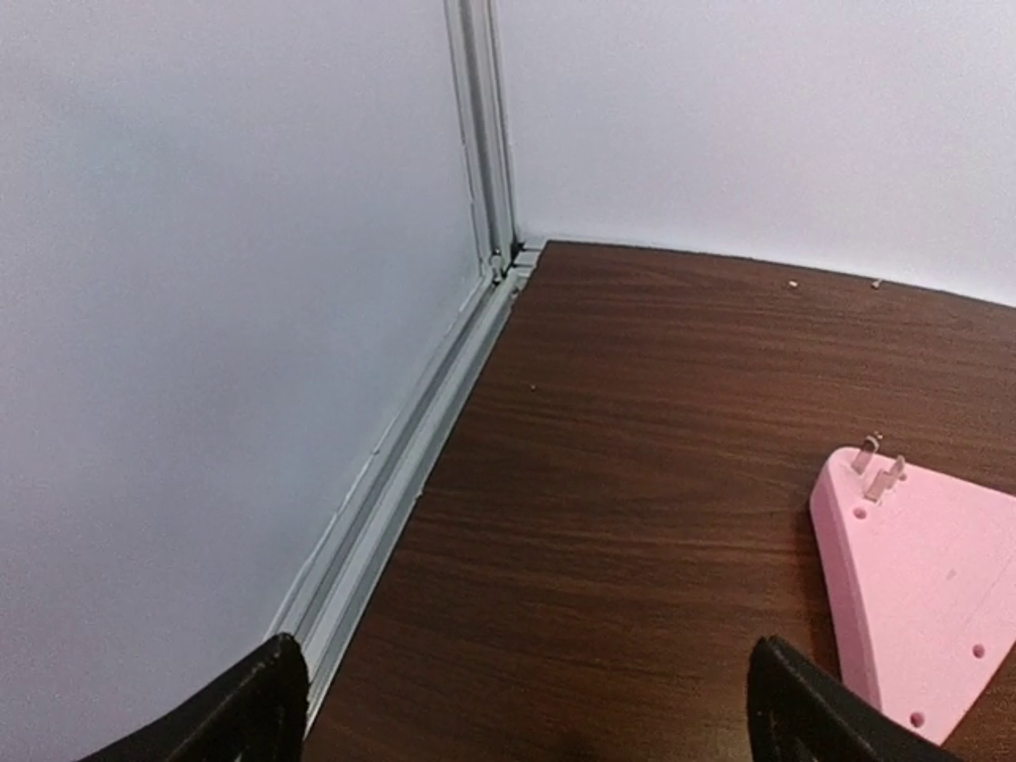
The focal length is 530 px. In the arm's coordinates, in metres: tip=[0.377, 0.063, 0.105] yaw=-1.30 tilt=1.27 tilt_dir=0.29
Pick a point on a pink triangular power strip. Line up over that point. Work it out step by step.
Pink triangular power strip: at (918, 551)
Going straight down, the gripper lands at: (547, 758)
Offset right in the image ≈ 0.149 m
Offset up in the image ≈ 0.050 m
Image right, in the arm's axes = (cos(yaw), sin(yaw)) = (cos(-1.30), sin(-1.30)) = (0.267, -0.964)
Image up, in the arm's axes = (-sin(yaw), cos(yaw)) = (0.964, 0.267)
Move = offset right × image right + offset up × image up = 0.149 × (0.267, -0.964) + 0.050 × (0.964, 0.267) = (0.088, -0.130) m
New position = tip + move = (0.377, 0.063) + (0.088, -0.130) = (0.465, -0.067) m
Length of the move = √(0.088² + (-0.130)²) = 0.157 m
Already lined up (within 0.02 m)? 0.157 ≥ 0.02, so no
